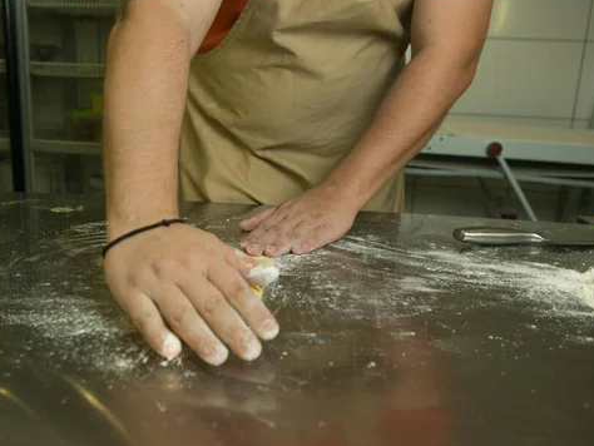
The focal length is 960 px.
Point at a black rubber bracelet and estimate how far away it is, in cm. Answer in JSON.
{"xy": [138, 232], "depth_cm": 82.9}
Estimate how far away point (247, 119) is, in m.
1.237
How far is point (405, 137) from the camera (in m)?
1.165
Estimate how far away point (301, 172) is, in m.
1.266
